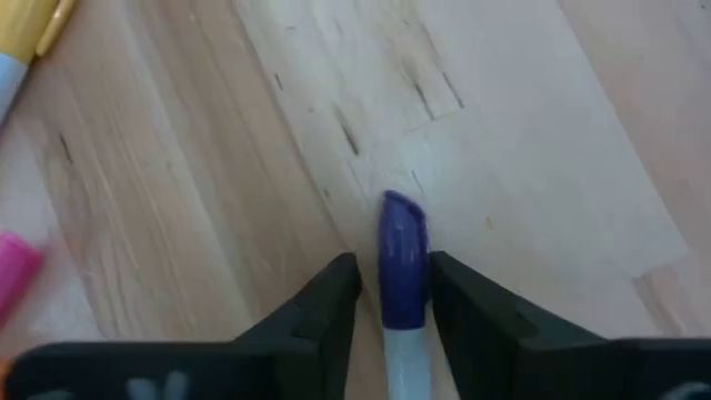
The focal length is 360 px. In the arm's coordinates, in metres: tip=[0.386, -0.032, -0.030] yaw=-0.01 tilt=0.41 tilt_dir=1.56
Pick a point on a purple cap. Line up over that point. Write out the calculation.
Purple cap: at (402, 250)
Where the gripper would land: (391, 263)
Error right in the image ≈ 0.001 m
Error up in the image ≈ 0.006 m
Image right, in the arm's axes = (cos(yaw), sin(yaw)) = (cos(-0.01), sin(-0.01)) = (1.000, -0.010)
Image up, in the arm's axes = (-sin(yaw), cos(yaw)) = (0.010, 1.000)
Move = error right · image right + error up · image up = 0.001 · (1.000, -0.010) + 0.006 · (0.010, 1.000) = (0.001, 0.006) m
New position = tip + move = (0.386, -0.032) + (0.001, 0.006) = (0.387, -0.026) m
Distance to move = √(0.001² + 0.006²) = 0.006 m
Lined up before the move (within 0.02 m)? 0.006 < 0.02, so yes
